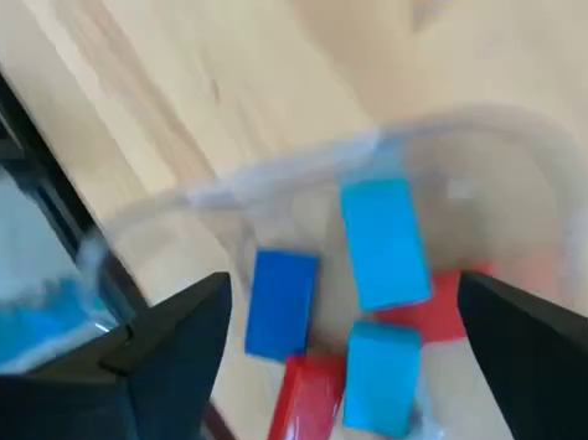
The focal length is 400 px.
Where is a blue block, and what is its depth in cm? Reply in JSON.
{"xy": [383, 351], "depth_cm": 19.6}
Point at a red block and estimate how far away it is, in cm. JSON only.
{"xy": [311, 389], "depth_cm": 21.0}
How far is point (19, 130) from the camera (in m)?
0.273
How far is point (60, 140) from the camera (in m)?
0.274
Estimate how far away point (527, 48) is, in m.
0.199
